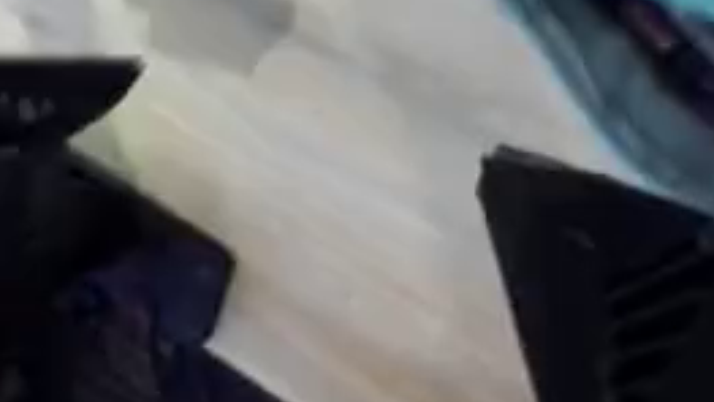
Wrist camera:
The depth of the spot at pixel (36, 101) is 34.6 cm.
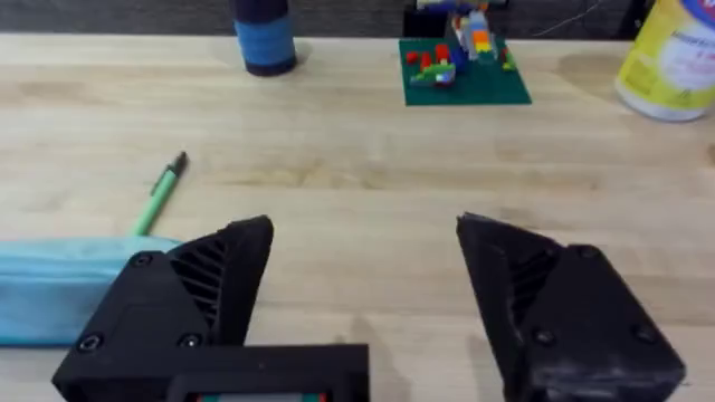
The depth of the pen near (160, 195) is 41.8 cm.
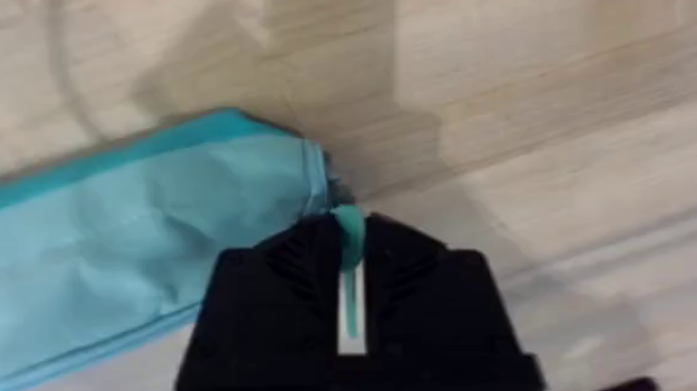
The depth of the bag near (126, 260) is 18.4 cm.
